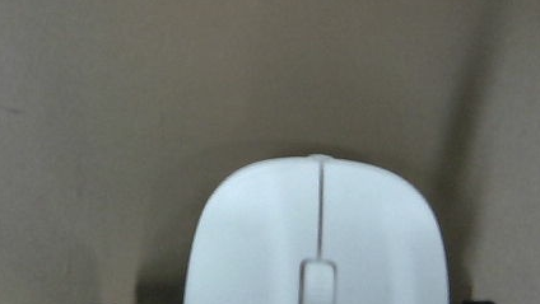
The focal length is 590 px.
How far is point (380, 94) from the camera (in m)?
0.139
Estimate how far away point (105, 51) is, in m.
0.142
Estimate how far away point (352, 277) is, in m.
0.127
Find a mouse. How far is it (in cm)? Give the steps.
Position in the image: (317, 294)
Edge pixels: (186, 283), (446, 283)
Apparent span = 446 - 186 = 260 px
Physical span ≈ 5.6 cm
Depth = focal length * physical span / apparent span = 590 * 5.6 / 260 = 12.7 cm
